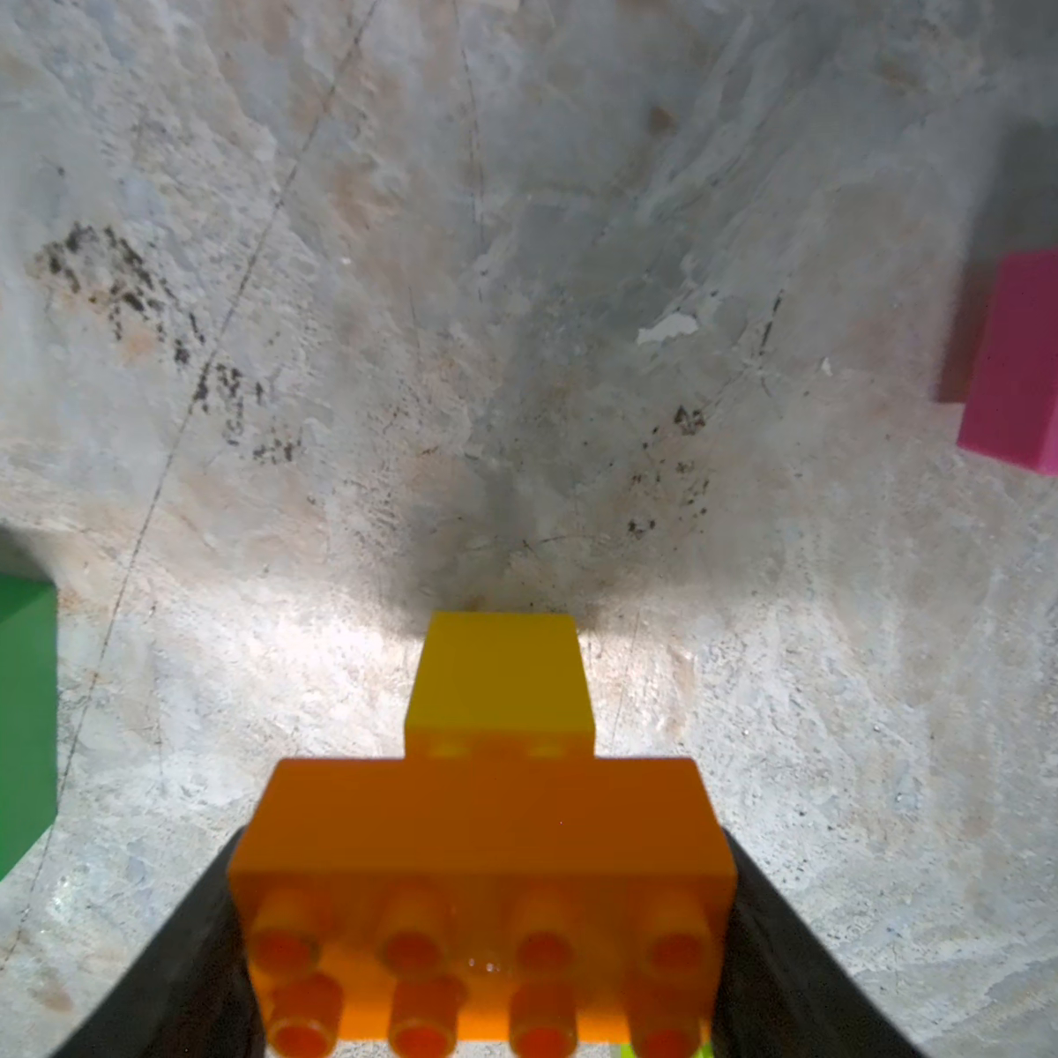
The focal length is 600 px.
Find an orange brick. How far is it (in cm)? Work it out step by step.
Location: (488, 826)
Edge pixels: (237, 907), (728, 907)
Size in pixels = 728 - 237 = 491 px
True size ~ 6.1 cm
Distance from the camera = focal length * true size / size in pixels = 600 * 6.1 / 491 = 7.5 cm
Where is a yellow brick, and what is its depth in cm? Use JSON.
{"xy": [501, 676], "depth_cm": 10.9}
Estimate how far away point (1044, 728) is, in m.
0.143
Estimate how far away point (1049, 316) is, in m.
0.093
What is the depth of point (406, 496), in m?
0.125
